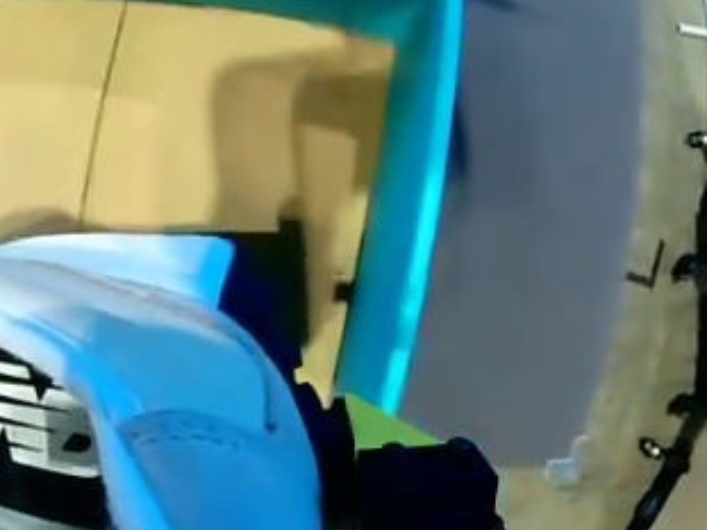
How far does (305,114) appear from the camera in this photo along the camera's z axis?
1.085 feet

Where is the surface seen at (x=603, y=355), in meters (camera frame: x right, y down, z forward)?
(0.228, 0.087, 0.391)

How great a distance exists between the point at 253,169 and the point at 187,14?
133mm

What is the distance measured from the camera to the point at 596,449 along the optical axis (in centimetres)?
131.1

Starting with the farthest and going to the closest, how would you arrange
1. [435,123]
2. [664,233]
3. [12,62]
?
[664,233], [12,62], [435,123]

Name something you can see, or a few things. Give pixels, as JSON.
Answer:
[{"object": "box", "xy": [412, 160]}]

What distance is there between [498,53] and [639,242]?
3.811 feet

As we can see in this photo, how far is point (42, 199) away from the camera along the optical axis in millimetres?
313

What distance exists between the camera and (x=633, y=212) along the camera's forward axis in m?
0.377

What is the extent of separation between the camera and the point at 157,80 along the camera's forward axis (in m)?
0.315

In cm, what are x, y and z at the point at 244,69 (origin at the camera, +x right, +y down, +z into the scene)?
(-7.8, -14.1, 32.2)

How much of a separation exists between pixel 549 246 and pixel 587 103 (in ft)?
0.416

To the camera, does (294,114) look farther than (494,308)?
No

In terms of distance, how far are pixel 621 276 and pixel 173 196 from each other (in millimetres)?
379

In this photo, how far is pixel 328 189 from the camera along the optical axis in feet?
1.110

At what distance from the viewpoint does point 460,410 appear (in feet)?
1.244

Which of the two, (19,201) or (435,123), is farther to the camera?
(19,201)

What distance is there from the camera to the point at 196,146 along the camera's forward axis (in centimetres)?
32.4
